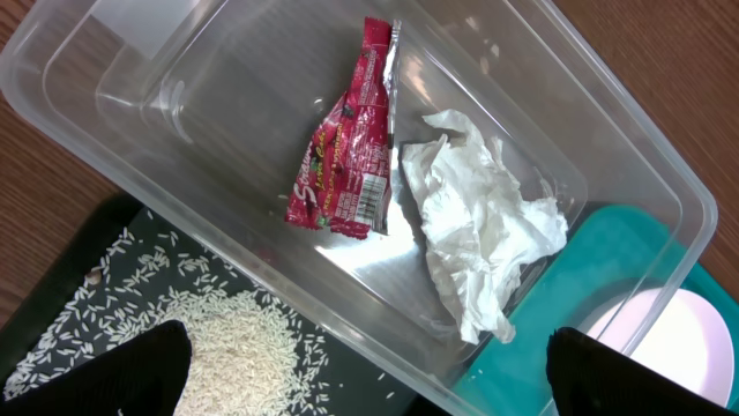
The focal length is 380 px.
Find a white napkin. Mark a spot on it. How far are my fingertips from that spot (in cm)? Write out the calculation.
Where the fingertips would meet: at (369, 342), depth ≈ 9.5 cm
White napkin: at (479, 236), depth ≈ 25.8 cm
Forward = object depth - fingertip depth = 25.8 - 9.5 = 16.3 cm
Right of the fingertips ≈ 7.4 cm
Down from the fingertips ≈ -1.5 cm
Total distance = sqrt(forward^2 + right^2 + down^2) = sqrt(16.3^2 + 7.4^2 + (-1.5)^2) = 18.0 cm
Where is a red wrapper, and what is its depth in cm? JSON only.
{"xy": [344, 162], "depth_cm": 24.9}
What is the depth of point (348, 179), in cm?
25.2
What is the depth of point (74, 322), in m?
0.24
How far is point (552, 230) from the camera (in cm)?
25.9
